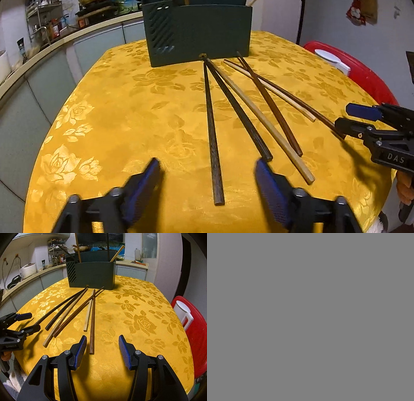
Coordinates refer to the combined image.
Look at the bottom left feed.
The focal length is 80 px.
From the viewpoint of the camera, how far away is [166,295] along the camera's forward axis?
646 mm

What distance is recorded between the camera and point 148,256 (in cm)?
66.6

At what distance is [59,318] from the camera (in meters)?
0.182

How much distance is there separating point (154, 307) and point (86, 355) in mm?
245

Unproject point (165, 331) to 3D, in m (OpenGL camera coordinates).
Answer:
(0.152, -0.034, -0.149)

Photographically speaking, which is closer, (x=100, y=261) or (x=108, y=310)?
(x=108, y=310)

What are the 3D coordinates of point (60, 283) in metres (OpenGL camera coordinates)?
(-0.256, 0.210, -0.410)

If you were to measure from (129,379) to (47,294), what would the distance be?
1.386 ft

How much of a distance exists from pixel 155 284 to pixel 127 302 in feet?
2.132

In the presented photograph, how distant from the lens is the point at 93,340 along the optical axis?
5.38 inches

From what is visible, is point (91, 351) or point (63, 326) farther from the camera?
point (63, 326)

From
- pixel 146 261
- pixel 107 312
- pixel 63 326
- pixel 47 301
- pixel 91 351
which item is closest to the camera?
pixel 91 351

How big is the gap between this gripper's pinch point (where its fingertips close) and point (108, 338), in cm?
1.8

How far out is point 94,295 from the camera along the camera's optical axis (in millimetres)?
260

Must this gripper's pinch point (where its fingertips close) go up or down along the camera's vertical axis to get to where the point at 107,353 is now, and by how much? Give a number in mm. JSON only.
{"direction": "down", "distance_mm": 21}

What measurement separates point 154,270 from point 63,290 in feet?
2.682

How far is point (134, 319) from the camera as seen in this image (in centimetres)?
18.0

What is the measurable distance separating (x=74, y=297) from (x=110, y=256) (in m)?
0.216

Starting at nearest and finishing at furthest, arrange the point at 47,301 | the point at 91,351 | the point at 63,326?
1. the point at 91,351
2. the point at 63,326
3. the point at 47,301

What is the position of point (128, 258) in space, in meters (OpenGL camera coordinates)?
(0.469, 1.082, -1.114)

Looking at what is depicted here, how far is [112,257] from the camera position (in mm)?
245

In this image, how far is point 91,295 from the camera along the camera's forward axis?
0.267 metres

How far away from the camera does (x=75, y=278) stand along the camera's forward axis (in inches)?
12.11

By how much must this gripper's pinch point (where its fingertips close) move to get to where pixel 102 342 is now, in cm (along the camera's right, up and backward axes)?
(-0.1, -0.7, -0.8)

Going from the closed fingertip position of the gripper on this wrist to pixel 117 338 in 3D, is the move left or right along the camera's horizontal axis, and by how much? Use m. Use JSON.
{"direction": "right", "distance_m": 0.025}

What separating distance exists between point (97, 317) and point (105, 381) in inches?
5.35

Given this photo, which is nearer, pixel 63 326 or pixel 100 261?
pixel 63 326
